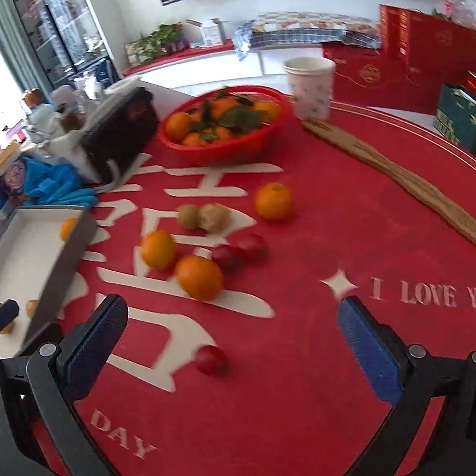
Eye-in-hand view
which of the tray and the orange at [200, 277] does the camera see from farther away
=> The tray
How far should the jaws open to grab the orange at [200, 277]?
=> Roughly 3.9 cm
